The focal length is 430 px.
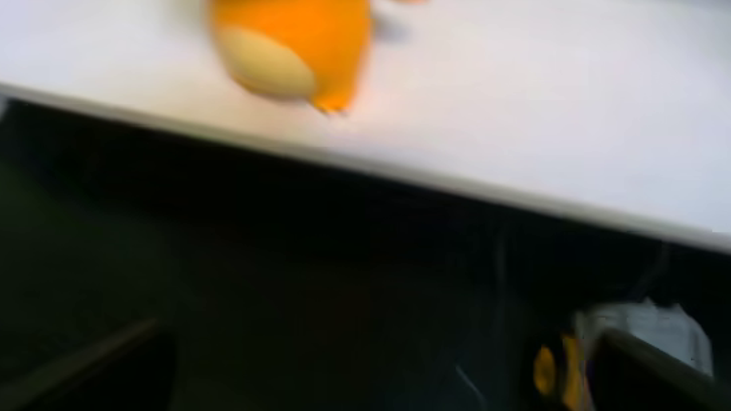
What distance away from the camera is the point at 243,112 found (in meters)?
0.204

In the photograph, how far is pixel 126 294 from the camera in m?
0.257

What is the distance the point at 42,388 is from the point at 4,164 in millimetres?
311

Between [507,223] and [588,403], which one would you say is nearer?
[588,403]

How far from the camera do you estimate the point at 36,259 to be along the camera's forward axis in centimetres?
26.7

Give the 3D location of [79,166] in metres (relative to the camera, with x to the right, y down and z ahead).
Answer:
(-0.198, -0.027, 0.296)

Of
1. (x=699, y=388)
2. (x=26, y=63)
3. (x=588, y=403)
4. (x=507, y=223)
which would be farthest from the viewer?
(x=507, y=223)

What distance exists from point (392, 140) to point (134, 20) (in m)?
0.156

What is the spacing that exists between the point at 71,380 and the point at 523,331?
0.231 m

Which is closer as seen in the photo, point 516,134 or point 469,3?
point 516,134

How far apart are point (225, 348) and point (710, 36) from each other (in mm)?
310

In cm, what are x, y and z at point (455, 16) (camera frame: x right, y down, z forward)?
(4.7, -10.0, 23.2)

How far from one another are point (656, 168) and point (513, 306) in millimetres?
107

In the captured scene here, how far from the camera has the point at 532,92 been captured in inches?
8.26

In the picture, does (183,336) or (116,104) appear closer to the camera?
(116,104)

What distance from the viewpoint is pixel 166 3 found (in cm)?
23.6

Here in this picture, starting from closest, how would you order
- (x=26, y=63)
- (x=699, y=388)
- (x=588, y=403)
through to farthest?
(x=699, y=388), (x=588, y=403), (x=26, y=63)

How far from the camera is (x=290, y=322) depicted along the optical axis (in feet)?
0.820

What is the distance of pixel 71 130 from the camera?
0.309 meters

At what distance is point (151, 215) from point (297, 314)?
4.65 inches

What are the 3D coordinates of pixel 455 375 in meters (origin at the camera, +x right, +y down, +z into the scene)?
(0.050, 0.094, 0.237)

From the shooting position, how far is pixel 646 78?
21.4 cm

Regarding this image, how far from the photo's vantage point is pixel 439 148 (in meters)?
0.196
